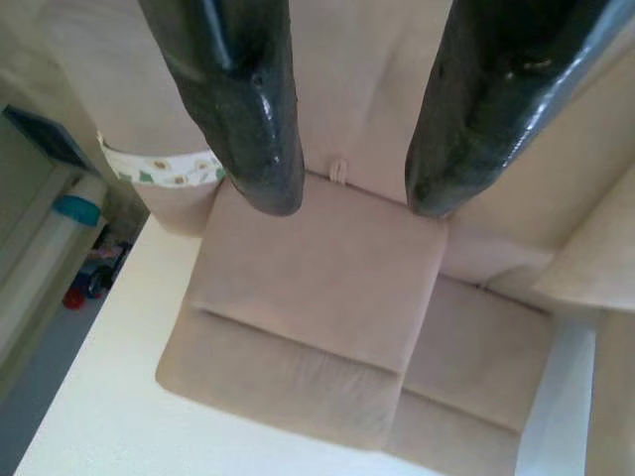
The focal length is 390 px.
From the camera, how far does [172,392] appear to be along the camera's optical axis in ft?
3.082

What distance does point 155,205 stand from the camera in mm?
1002

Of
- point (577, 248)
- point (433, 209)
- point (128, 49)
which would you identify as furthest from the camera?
point (577, 248)

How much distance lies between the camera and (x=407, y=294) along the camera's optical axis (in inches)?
37.65

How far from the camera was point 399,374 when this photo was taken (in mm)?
957

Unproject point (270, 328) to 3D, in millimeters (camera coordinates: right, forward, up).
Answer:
(-117, 941, -204)

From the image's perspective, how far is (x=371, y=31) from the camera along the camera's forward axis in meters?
0.615

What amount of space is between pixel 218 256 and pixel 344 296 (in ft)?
1.030

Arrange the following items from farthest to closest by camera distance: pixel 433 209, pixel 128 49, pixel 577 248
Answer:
1. pixel 577 248
2. pixel 128 49
3. pixel 433 209

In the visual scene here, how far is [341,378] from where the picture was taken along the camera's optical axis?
36.73 inches

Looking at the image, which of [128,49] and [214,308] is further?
[214,308]

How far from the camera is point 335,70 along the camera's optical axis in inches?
27.38

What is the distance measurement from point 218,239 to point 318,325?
0.315 meters

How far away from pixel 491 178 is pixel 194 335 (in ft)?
3.106

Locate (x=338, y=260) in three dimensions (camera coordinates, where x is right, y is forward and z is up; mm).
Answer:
(45, 951, -43)

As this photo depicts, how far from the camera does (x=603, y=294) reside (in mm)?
864

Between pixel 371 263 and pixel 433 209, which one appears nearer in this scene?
pixel 433 209

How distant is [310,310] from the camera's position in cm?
94.4

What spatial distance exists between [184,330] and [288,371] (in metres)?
0.264

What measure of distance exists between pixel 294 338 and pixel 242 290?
0.167 meters

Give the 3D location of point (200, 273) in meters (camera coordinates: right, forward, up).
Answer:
(-0.285, 0.952, -0.074)

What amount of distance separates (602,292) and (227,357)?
847 mm
